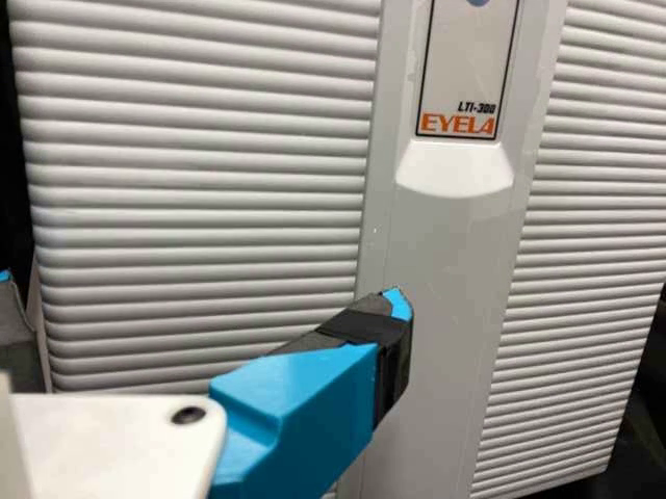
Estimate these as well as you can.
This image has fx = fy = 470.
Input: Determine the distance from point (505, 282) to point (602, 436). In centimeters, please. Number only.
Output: 15.1
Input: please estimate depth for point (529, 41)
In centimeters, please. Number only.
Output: 19.5
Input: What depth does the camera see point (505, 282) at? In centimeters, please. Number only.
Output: 22.7
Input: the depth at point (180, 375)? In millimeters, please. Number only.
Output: 194
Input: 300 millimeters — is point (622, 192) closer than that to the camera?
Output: Yes.
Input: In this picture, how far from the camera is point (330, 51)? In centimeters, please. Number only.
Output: 17.1
